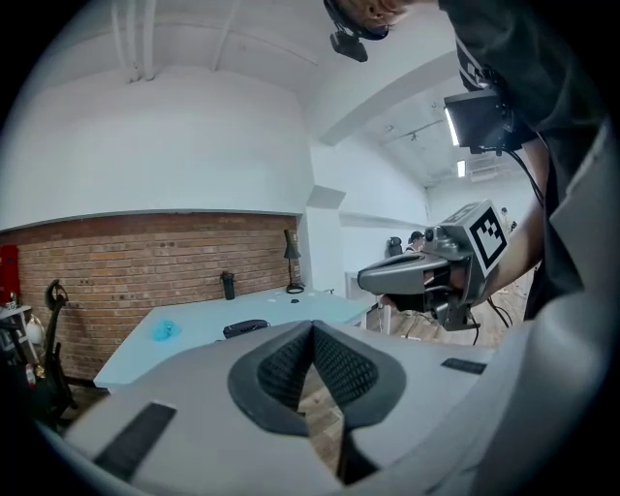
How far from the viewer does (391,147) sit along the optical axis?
2612mm

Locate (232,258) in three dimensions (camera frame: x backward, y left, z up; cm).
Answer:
(-107.1, 59.5, -9.4)

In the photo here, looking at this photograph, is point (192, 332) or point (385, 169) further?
point (385, 169)

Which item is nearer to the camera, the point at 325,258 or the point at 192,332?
the point at 192,332

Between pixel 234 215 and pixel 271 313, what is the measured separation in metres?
0.810

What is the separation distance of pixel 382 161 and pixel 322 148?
6.667 ft

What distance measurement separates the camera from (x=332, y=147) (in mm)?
1325

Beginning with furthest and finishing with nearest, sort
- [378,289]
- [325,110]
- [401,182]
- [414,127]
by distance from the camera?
[401,182] → [414,127] → [325,110] → [378,289]

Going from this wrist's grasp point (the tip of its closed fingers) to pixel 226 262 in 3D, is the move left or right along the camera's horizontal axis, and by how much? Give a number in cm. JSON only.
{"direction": "left", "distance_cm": 64.5}

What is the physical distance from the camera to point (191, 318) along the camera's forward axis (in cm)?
63.8

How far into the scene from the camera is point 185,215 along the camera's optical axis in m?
0.875

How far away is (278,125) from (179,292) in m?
1.712

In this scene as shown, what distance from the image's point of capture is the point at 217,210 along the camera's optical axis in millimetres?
931

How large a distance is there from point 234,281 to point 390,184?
123.56 inches

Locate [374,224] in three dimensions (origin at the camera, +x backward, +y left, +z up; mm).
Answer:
(-2324, -1103, 371)

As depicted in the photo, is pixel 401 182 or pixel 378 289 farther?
pixel 401 182

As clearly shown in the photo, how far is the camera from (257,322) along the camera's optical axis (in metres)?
0.553

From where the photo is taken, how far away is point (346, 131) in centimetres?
113.4

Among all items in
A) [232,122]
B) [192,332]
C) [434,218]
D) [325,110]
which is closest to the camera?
[192,332]

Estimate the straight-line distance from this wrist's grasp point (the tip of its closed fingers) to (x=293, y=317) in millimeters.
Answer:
665

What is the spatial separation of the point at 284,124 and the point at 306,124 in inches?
10.45

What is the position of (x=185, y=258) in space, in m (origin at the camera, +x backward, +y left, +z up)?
(-0.866, 0.884, -0.086)

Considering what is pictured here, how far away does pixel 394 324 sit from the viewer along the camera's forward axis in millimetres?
1593

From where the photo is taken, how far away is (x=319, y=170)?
46.72 inches

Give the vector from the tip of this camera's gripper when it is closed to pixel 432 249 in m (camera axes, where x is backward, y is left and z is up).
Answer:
(-0.048, -0.154, 0.049)

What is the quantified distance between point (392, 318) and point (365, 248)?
1085 mm

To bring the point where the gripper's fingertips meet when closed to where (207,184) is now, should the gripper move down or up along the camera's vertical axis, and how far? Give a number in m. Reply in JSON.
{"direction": "up", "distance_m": 0.488}
